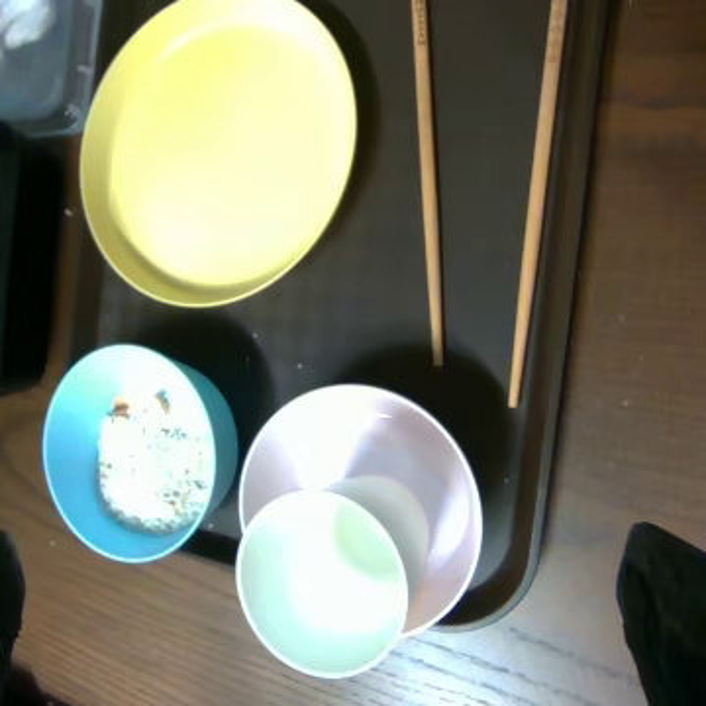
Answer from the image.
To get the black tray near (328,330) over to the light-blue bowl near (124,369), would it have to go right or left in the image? left
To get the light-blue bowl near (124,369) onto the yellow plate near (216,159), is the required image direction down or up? up
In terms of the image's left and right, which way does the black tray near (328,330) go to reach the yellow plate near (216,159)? left
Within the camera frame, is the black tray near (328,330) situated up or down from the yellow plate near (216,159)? down
